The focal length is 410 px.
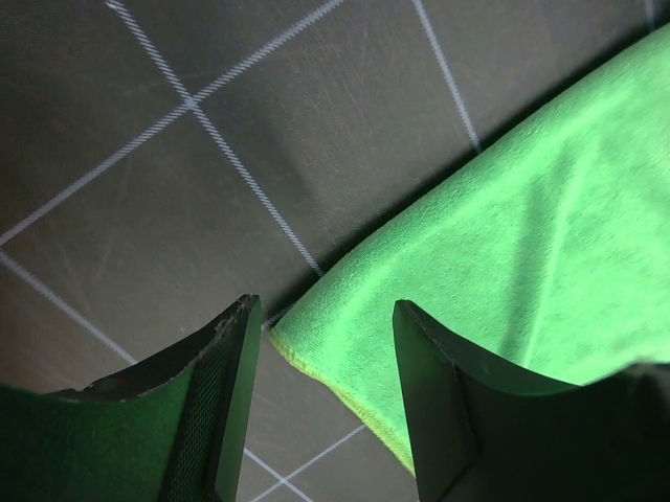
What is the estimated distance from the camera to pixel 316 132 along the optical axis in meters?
0.19

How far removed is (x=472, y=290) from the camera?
0.788ft

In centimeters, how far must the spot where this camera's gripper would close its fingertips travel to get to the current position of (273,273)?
6.8

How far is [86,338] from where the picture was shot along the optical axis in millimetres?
198

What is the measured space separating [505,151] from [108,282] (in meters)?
0.20

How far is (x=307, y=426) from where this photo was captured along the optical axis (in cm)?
26.1

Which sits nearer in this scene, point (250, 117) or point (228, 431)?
point (228, 431)

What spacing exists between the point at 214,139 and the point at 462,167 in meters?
0.12

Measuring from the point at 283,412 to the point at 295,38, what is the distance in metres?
0.20

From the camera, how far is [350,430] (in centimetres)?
27.2

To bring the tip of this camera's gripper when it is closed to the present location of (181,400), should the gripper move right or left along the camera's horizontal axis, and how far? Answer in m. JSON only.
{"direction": "left", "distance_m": 0.023}

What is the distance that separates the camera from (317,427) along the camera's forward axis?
0.26 metres

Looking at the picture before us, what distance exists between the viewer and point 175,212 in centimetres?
18.6

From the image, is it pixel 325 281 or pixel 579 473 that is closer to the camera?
pixel 579 473

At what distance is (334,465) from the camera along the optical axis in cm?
28.2

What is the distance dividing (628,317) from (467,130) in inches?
8.12

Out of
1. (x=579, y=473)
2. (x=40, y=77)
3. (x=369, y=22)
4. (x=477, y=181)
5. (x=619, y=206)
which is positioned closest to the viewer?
(x=579, y=473)

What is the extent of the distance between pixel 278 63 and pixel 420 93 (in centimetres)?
6.7

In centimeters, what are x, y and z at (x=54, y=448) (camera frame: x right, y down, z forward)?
(-3.0, 2.1, 4.4)

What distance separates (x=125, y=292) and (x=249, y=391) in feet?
0.33

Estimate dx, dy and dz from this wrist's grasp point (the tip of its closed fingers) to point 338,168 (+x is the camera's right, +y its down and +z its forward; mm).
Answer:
(5, -59, 48)

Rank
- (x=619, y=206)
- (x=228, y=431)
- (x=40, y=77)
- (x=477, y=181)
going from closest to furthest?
(x=228, y=431) → (x=40, y=77) → (x=477, y=181) → (x=619, y=206)

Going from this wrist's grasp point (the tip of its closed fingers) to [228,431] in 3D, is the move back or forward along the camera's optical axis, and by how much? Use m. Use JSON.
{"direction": "back", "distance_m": 0.049}

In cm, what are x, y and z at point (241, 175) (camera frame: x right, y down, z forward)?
(-4.3, -3.5, 18.7)

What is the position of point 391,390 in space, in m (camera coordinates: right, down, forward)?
(0.035, 0.087, 0.260)

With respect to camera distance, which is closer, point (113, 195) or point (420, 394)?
point (420, 394)

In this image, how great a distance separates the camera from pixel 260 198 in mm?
193
